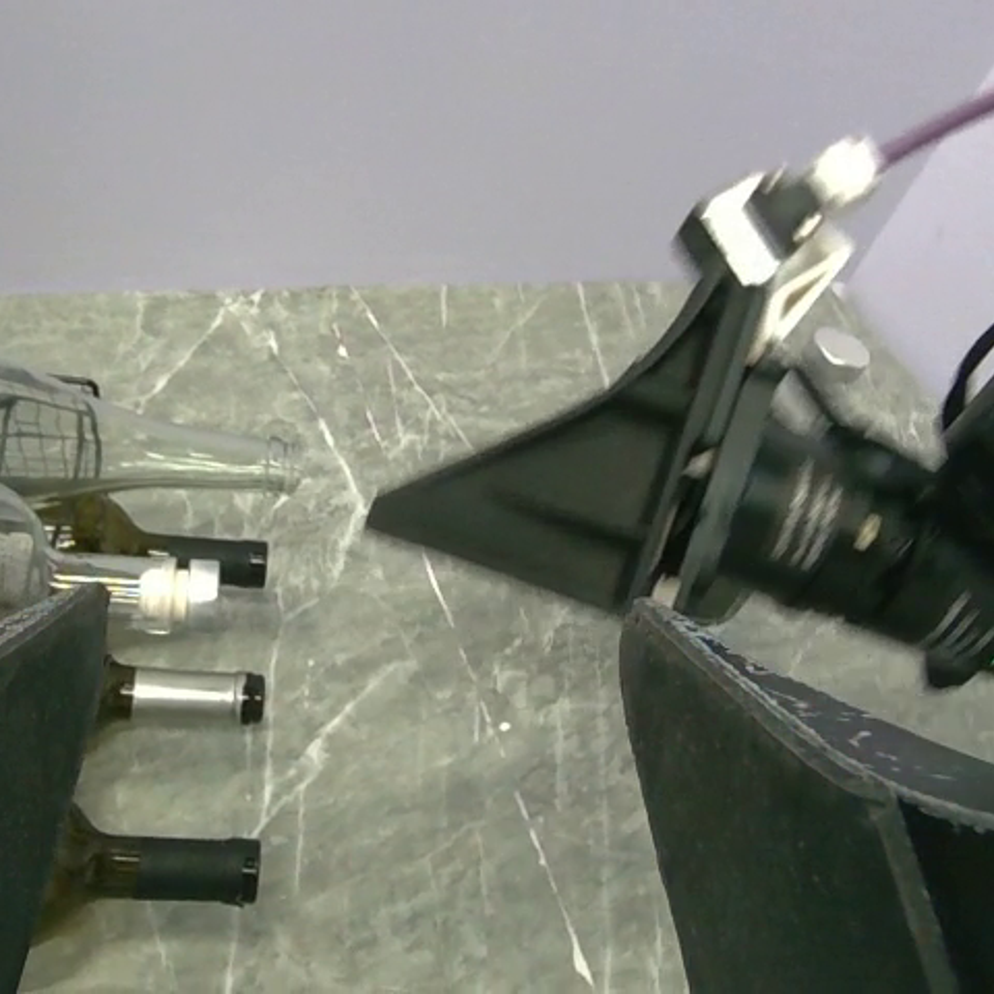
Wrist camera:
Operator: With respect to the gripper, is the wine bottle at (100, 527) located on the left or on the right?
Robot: Left
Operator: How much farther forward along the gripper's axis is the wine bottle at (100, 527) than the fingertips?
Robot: Approx. 0.233 m
